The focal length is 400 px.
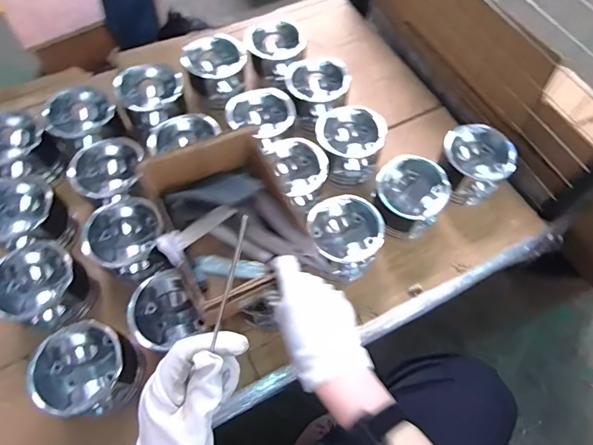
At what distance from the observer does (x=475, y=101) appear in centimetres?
78.0

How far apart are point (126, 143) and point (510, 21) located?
2.149 feet

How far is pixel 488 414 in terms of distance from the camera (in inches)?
18.10

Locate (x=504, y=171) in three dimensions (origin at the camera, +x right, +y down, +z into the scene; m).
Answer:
(0.342, -0.083, 0.643)

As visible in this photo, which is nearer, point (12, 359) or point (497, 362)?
point (12, 359)

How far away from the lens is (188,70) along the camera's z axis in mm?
766

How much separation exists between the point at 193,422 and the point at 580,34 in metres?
0.661

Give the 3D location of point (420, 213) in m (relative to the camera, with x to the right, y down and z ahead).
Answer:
(0.195, -0.014, 0.618)

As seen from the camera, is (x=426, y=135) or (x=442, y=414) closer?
(x=442, y=414)

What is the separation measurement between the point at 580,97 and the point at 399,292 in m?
0.393

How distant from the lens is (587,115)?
56.7 centimetres

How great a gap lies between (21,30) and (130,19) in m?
0.337

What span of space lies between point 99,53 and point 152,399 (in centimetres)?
105.5

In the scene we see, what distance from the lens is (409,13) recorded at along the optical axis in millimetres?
842

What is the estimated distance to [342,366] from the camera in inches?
14.65

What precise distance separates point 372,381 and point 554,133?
0.540 meters

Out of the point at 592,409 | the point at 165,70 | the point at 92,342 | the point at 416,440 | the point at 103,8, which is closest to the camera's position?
the point at 416,440

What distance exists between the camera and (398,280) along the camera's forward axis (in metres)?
0.660

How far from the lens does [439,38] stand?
79.8 centimetres

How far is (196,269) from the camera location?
503mm

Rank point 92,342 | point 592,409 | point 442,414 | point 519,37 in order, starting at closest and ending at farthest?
point 442,414 < point 92,342 < point 519,37 < point 592,409

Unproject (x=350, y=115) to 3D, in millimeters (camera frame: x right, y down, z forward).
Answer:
(98, -190, 709)
